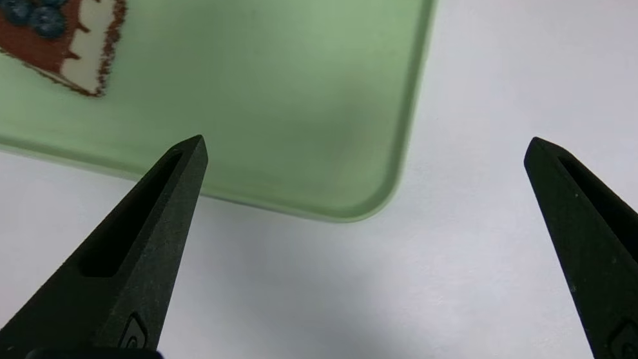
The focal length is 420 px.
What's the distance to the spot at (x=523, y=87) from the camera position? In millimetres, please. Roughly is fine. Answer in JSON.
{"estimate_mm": 257}
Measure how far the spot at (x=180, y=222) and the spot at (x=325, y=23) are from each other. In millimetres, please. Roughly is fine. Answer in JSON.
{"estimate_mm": 195}
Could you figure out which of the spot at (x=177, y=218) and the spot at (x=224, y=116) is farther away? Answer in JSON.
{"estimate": "spot at (x=224, y=116)"}
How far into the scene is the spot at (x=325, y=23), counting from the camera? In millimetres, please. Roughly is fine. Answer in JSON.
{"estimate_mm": 258}
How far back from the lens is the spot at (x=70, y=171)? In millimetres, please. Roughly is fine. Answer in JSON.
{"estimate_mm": 259}
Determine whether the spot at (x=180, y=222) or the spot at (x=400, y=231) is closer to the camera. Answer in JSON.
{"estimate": "spot at (x=180, y=222)"}
